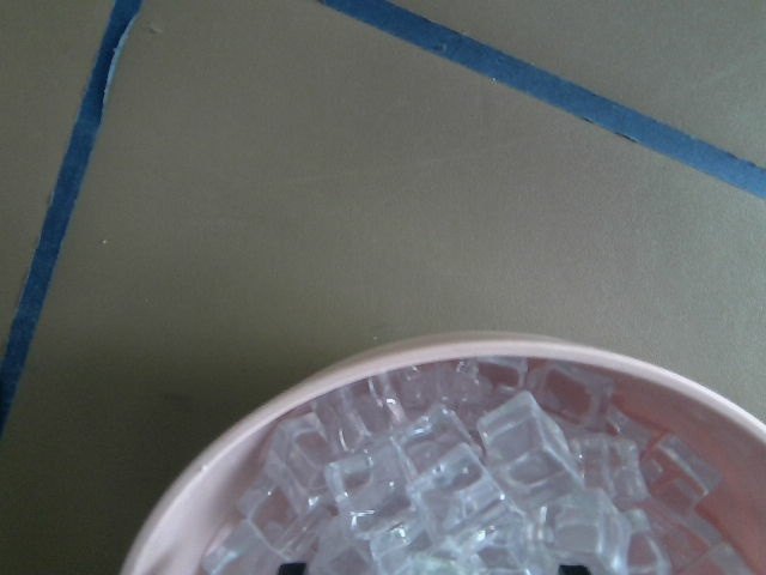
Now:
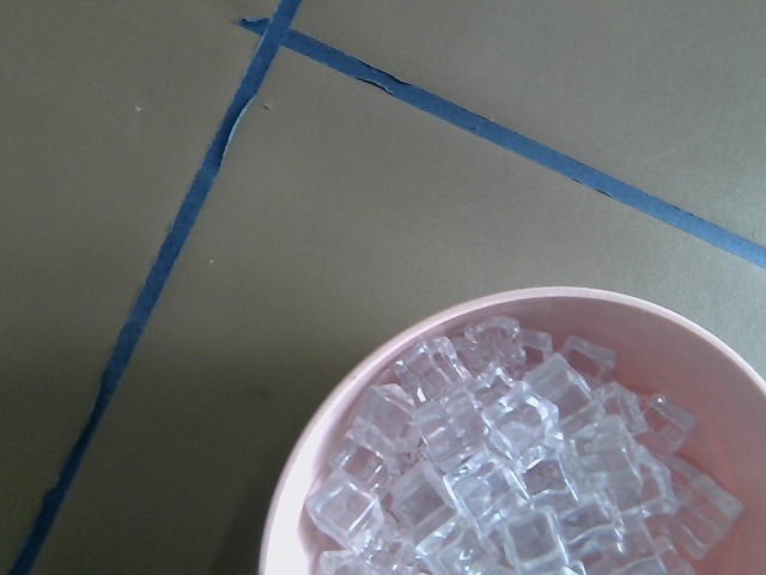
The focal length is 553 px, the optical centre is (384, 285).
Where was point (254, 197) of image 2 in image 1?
[149, 156]
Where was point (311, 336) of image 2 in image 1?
[235, 332]
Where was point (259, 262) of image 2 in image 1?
[163, 242]
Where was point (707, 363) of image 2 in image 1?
[737, 435]
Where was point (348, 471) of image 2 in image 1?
[257, 524]
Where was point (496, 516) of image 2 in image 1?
out of view
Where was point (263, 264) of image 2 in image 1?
[169, 244]
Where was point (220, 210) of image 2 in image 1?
[109, 175]
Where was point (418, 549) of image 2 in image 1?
out of view
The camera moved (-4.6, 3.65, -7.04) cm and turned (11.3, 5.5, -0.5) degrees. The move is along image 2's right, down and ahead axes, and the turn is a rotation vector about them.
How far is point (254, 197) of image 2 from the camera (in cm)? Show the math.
In image 1: (149, 156)
Lens distortion: small
Corrected for the turn = (149, 156) rotated by (-11.3, -5.5, 0.5) degrees = (91, 262)
Disparity in x = 91 − 254 = -163 px
Pixels from centre = 91 − 384 = -293 px
Depth = (focal length × move right − pixels from centre × move ahead) ÷ disparity = (553 × (-4.6) − (-293) × (-7.04)) ÷ (-163) = (-2543.8 − 2062.72) ÷ (-163) = -4606.52 ÷ (-163) = 28.3 cm
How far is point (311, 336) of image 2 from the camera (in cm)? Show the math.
In image 1: (235, 332)
Lens distortion: small
Corrected for the turn = (235, 332) rotated by (-11.3, -5.5, 0.5) degrees = (168, 447)
Disparity in x = 168 − 311 = -143 px
Pixels from centre = 168 − 384 = -216 px
Depth = (focal length × move right − pixels from centre × move ahead) ÷ disparity = (553 × (-4.6) − (-216) × (-7.04)) ÷ (-143) = (-2543.8 − 1520.64) ÷ (-143) = -4064.44 ÷ (-143) = 28.4 cm
